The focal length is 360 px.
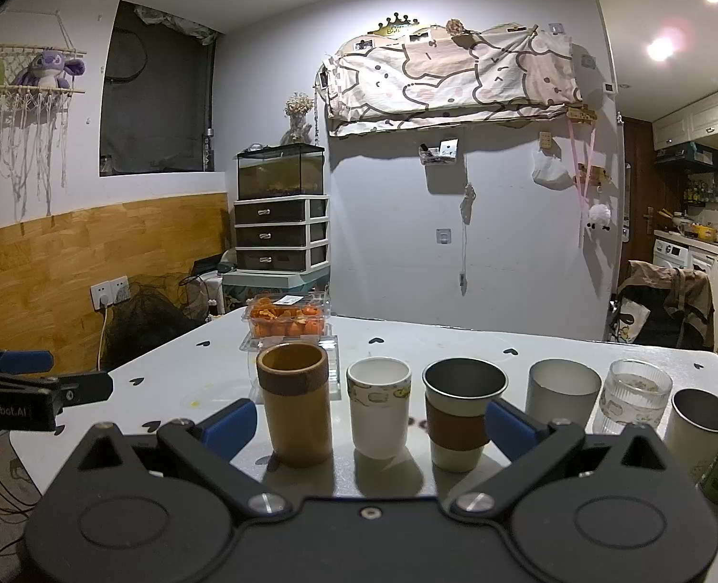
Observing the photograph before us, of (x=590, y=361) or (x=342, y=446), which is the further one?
(x=590, y=361)

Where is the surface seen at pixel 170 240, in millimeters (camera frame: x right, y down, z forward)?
(-782, -219, 1325)

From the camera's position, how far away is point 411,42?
1.12m

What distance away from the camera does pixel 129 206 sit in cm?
111.7

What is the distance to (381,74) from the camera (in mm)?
1189

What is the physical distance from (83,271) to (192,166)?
0.76m

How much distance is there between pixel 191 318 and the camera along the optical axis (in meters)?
1.14

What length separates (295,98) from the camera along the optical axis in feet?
4.11

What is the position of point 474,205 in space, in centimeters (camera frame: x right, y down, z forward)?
(41.3, -31.5, 121.6)

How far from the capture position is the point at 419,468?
34.2cm

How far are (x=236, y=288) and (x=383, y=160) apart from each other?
2.455ft

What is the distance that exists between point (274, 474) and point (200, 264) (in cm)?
132.7

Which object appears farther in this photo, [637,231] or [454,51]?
[637,231]

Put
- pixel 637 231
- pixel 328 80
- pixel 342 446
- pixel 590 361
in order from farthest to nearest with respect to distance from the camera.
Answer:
pixel 637 231
pixel 328 80
pixel 590 361
pixel 342 446

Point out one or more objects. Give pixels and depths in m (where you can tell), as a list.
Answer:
- brown cup [296, 402]: 0.322 m
- frosted cup [562, 392]
- brown sleeve [458, 431]: 0.306 m
- white paper cup [378, 406]: 0.327 m
- steel cup [698, 423]
- ribbed glass [635, 397]

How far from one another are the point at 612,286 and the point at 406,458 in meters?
1.15

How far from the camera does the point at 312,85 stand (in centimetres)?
132.9

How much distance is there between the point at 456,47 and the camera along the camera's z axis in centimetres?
105.5
